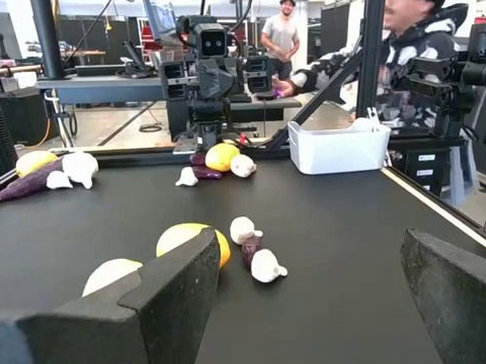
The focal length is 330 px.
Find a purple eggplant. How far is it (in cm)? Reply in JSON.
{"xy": [28, 185], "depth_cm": 56.4}
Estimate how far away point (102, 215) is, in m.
0.496
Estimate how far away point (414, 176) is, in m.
0.848
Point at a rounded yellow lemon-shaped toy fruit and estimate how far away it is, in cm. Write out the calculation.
Pixel: (220, 156)
Edges: (213, 169), (228, 145)
Span in pixels = sqrt((228 - 213)^2 + (169 - 145)^2) = 28 px
True span: about 5.8 cm
Depth = focal length * true span / span in pixels = 330 * 5.8 / 28 = 68.4 cm
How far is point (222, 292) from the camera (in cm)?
34.3
